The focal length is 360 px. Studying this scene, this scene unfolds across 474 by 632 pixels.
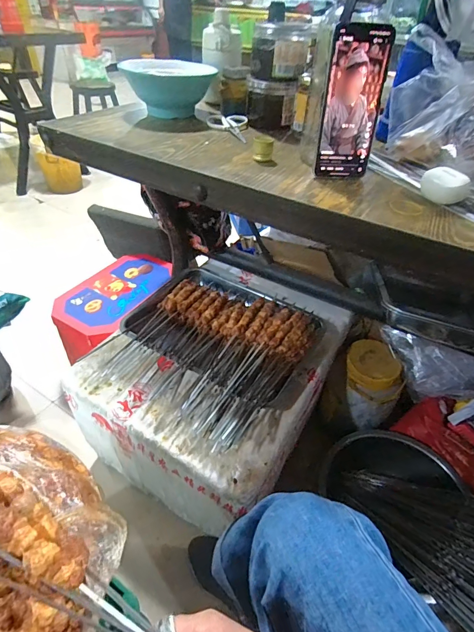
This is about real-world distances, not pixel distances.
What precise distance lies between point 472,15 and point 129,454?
91.2 cm

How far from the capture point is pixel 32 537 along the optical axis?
0.913ft

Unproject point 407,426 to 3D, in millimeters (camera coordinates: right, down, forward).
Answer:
(407, 264, 849)

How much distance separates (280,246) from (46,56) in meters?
1.63

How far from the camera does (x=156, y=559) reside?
29.17 inches

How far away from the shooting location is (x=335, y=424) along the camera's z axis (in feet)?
2.81

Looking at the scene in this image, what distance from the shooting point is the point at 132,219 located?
107.8 centimetres

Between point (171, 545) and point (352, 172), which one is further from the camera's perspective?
point (171, 545)

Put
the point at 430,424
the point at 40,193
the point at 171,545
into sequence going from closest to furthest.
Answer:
the point at 171,545
the point at 430,424
the point at 40,193

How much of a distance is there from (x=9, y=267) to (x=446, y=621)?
1.57 meters

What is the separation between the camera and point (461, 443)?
0.81 metres

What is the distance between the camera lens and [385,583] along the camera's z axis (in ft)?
1.09

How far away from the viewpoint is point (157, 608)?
26.67 inches

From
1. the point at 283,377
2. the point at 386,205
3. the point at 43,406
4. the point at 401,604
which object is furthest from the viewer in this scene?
the point at 43,406

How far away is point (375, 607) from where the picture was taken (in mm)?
316

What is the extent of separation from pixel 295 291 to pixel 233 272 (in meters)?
0.18

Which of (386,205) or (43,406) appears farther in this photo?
(43,406)

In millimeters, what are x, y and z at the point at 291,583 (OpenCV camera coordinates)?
(51, 250, 332)

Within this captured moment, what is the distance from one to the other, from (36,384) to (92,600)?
0.92 metres

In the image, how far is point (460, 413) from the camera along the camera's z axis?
2.689 ft

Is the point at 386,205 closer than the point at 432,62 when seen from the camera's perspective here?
Yes

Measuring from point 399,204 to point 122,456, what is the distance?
0.68 meters

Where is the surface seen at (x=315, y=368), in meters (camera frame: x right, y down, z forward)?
(0.161, 0.107, 0.729)
